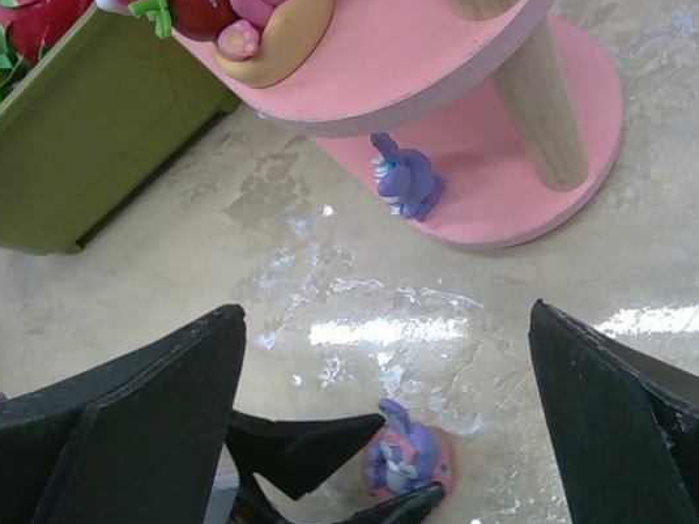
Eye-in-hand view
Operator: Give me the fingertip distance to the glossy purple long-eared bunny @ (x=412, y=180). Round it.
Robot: 17 cm
